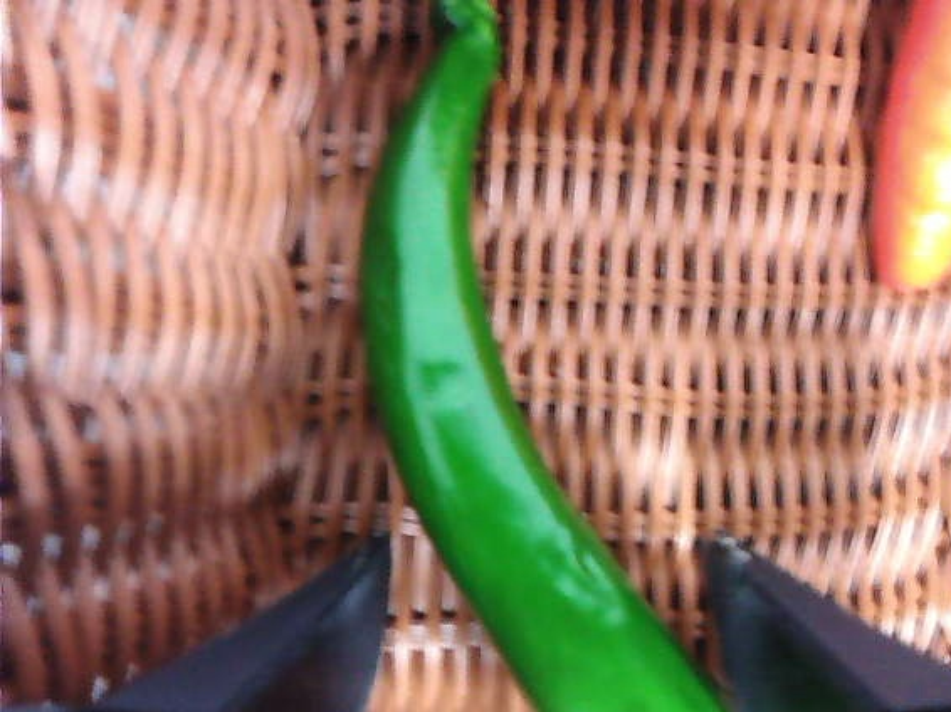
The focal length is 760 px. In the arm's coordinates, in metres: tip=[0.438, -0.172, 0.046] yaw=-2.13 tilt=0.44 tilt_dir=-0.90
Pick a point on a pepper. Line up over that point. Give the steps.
Pepper: pixel (488, 504)
Going straight down, the gripper lands at: (556, 587)
Gap right in the image ≈ -0.011 m
Gap up in the image ≈ 0.014 m
Image right, in the arm's axes = (cos(yaw), sin(yaw)) = (cos(-2.13), sin(-2.13)) = (-0.531, -0.848)
Image up, in the arm's axes = (-sin(yaw), cos(yaw)) = (0.848, -0.531)
Move = gap right * image right + gap up * image up = -0.011 * (-0.531, -0.848) + 0.014 * (0.848, -0.531) = (0.018, 0.002) m
Goal = tip + move = (0.438, -0.172) + (0.018, 0.002) = (0.456, -0.170) m
Distance to move = sqrt(0.018^2 + 0.002^2) = 0.018 m
Lined up before the move (within 0.02 m)? 0.018 < 0.02, so yes
